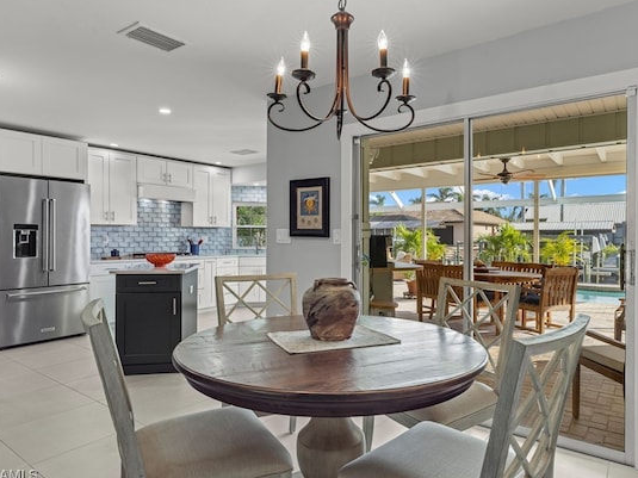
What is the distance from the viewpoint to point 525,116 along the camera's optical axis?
2.95 m

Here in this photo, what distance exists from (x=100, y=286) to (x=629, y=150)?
580cm

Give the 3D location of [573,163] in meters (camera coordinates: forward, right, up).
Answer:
(3.07, 1.74, 0.52)

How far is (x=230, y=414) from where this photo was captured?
5.80ft

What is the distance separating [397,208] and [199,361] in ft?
7.99

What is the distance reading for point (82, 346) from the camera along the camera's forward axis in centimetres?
510

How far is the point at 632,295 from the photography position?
7.83ft

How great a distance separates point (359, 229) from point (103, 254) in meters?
4.52

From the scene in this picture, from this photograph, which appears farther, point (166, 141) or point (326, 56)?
point (166, 141)

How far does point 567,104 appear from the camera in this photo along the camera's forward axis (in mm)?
2669

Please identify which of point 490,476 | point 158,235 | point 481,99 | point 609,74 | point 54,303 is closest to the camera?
point 490,476

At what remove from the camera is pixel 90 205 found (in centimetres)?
586

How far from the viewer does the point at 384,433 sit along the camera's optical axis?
2.78m

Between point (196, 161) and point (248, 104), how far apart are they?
3487 millimetres

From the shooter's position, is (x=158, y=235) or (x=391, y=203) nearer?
(x=391, y=203)

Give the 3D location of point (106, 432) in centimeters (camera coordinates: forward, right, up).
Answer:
(284, -128, -117)

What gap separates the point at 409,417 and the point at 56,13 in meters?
2.87

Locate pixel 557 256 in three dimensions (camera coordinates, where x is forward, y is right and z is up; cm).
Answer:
(329, 174, -13)

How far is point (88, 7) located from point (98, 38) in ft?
1.37

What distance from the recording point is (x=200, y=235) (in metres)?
7.94

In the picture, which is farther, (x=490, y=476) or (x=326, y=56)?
(x=326, y=56)

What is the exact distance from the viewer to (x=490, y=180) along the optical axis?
10.5ft

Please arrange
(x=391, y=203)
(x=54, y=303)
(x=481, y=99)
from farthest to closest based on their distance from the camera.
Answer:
(x=54, y=303), (x=391, y=203), (x=481, y=99)
